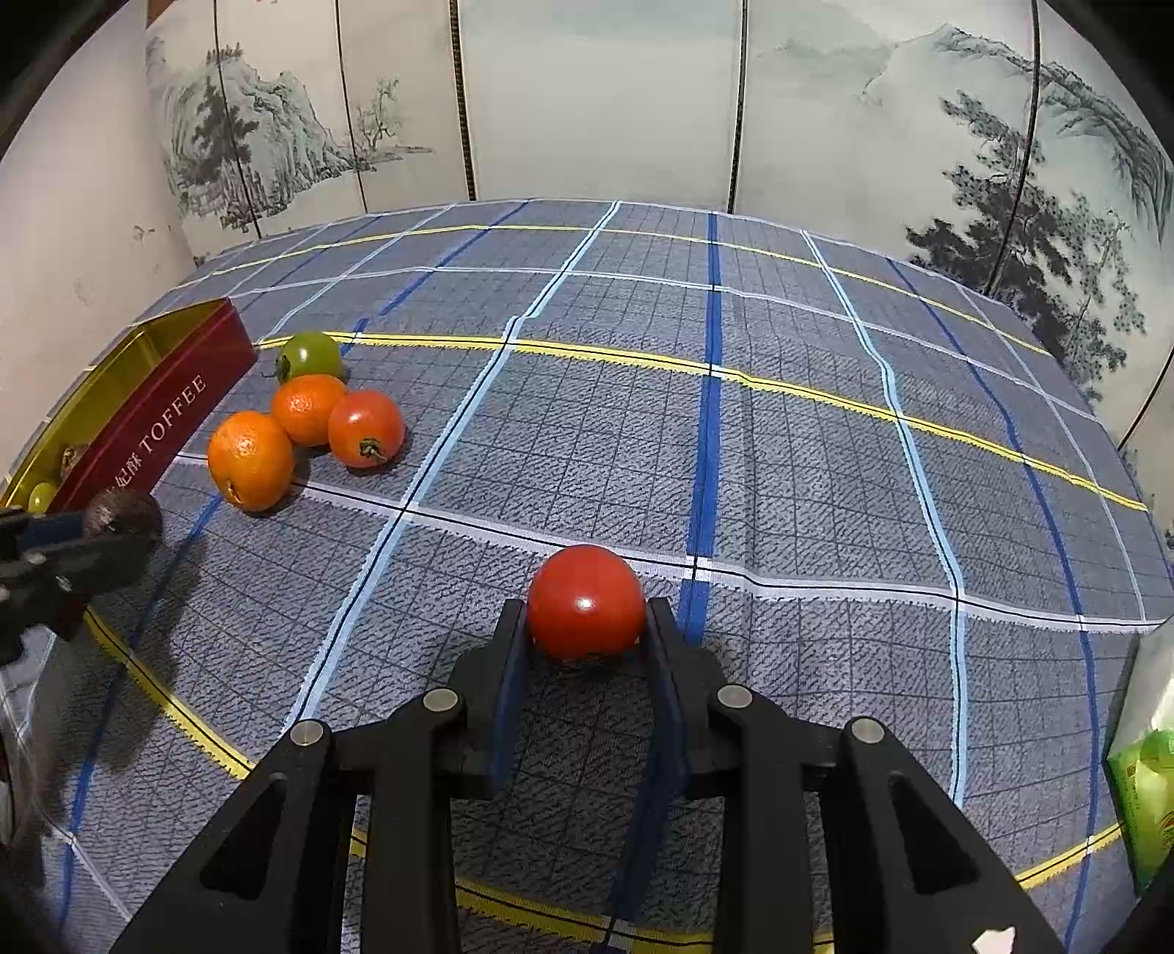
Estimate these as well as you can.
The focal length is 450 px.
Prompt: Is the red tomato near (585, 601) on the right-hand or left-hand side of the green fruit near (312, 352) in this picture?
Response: right

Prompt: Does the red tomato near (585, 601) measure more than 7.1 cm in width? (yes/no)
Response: no

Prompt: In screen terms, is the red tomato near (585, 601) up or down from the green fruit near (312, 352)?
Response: down

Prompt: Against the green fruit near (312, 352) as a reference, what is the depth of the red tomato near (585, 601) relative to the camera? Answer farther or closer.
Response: closer

